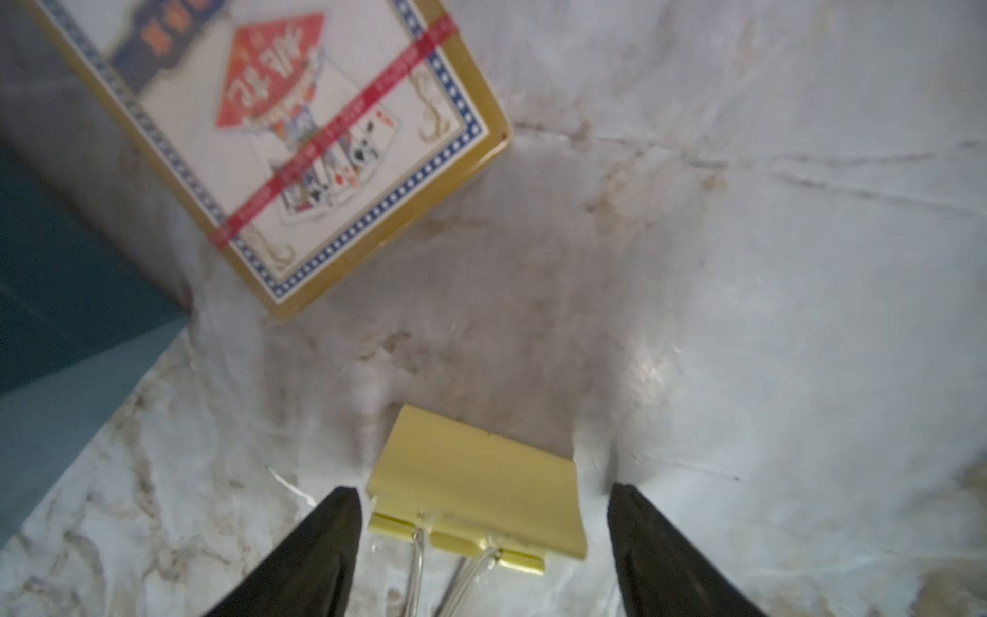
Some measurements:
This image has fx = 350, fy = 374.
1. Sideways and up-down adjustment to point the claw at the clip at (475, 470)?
Left 0.3 cm, up 1.7 cm.
